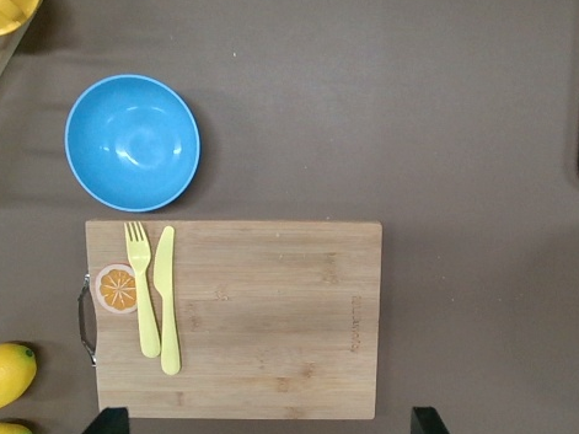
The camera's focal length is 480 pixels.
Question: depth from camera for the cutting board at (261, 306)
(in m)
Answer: 0.538 metres

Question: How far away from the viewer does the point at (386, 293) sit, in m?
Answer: 0.547 metres

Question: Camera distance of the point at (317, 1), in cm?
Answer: 51.0 centimetres

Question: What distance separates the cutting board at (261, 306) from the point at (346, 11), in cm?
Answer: 33.3 centimetres

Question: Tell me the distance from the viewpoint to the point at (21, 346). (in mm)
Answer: 547 millimetres

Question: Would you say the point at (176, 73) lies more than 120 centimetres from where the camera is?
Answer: no

